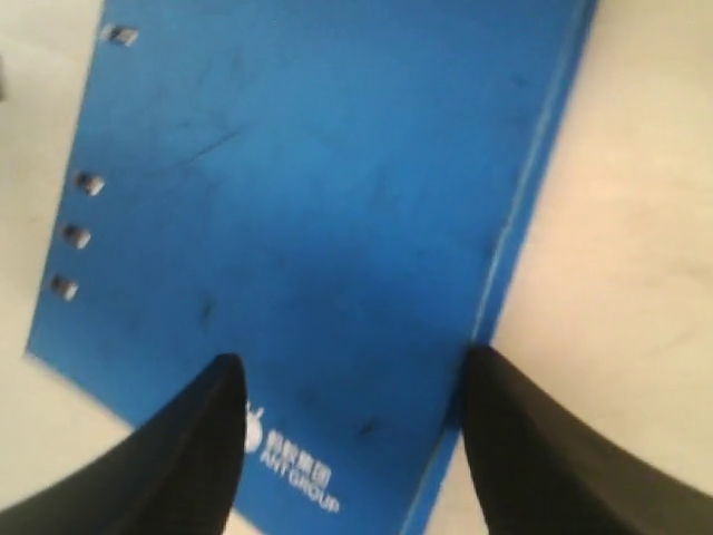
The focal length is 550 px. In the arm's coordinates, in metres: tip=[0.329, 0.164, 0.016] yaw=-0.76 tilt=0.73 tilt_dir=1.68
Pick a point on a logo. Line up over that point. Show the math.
Logo: pixel (292, 469)
Where the gripper would land: (364, 387)
Offset right in the picture ≈ -0.019 m
Offset up in the picture ≈ -0.021 m
Picture right, in the arm's axes = (cos(yaw), sin(yaw)) = (cos(-0.76), sin(-0.76)) = (0.725, -0.689)
Picture up, in the arm's axes = (-sin(yaw), cos(yaw)) = (0.689, 0.725)
Move = offset right * picture right + offset up * picture up = -0.019 * (0.725, -0.689) + (-0.021) * (0.689, 0.725) = (-0.028, -0.002) m
Goal = tip + move = (0.329, 0.164) + (-0.028, -0.002) = (0.301, 0.162) m
Distance to move = sqrt((-0.028)^2 + (-0.002)^2) = 0.028 m
Lined up before the move (within 0.02 m)? 0.028 >= 0.02, so no
